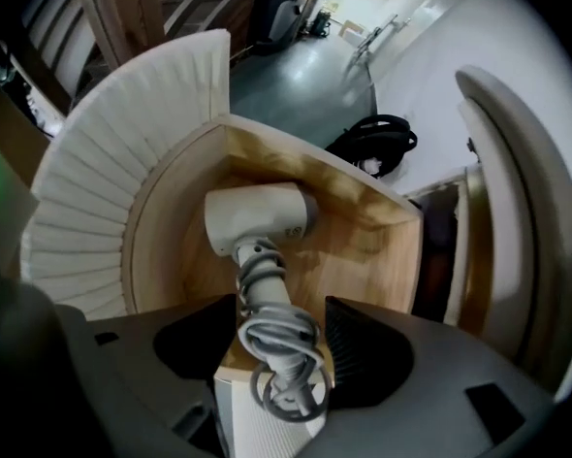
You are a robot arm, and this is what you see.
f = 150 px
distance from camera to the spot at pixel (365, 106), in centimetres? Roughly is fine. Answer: about 108 centimetres
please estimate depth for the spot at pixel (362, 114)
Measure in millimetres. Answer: about 1035 millimetres
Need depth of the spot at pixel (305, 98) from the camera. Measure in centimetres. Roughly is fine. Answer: about 89 centimetres
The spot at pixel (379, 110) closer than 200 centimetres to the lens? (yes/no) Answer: yes
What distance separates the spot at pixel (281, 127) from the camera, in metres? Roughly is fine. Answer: about 0.80 metres
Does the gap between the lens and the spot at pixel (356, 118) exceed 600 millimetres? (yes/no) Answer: yes
